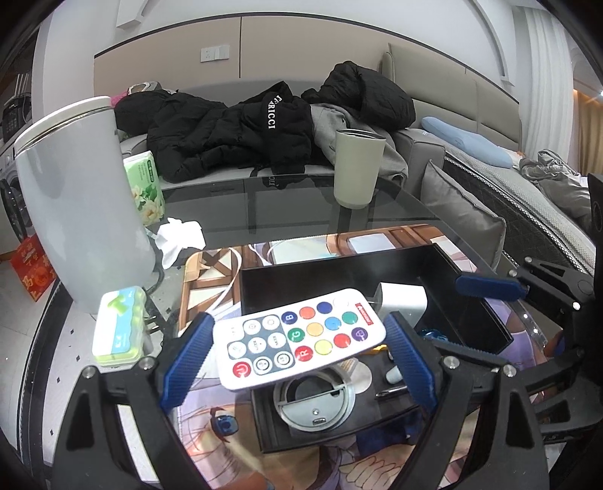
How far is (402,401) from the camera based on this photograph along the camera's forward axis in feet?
0.467

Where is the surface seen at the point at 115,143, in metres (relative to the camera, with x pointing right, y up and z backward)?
(-0.196, 0.114, -0.167)

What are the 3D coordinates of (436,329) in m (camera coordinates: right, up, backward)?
(0.128, -0.074, -0.180)

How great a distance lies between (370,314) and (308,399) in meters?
0.072

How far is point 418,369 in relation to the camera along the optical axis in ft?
0.235

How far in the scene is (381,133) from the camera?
0.796 meters

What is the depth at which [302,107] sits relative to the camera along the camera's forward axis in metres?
0.695

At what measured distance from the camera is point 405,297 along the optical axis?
17.8 centimetres

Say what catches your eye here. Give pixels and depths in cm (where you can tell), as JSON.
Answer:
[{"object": "tissue pack", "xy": [145, 187], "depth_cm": 29.3}, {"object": "grey round lid", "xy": [316, 403], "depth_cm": 12.6}, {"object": "glass table", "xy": [293, 210]}, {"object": "small green box", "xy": [121, 326], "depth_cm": 14.6}, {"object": "crumpled tissue", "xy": [179, 237], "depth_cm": 28.8}, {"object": "tall white bin", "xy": [78, 210]}]

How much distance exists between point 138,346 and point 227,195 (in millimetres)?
346

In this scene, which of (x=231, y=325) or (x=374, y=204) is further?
(x=374, y=204)

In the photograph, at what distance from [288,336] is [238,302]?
129 millimetres

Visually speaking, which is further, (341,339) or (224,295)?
(224,295)

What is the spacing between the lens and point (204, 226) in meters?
0.339

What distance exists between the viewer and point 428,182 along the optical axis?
749mm

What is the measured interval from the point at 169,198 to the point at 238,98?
1019mm

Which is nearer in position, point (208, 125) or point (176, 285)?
point (176, 285)

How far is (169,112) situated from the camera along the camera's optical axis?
2.373 ft
